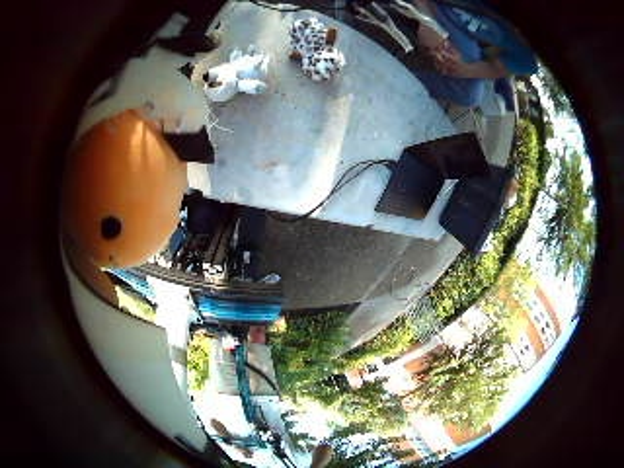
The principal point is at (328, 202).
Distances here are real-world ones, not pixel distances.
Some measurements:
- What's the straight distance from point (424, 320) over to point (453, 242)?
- ~250.6 cm
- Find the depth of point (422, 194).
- I'd say 55.1 cm.
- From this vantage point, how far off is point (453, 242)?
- 218.5 cm.
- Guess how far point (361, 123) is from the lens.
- It's roughly 35.7 cm from the lens.
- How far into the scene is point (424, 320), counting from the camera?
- It's about 294.5 cm away.
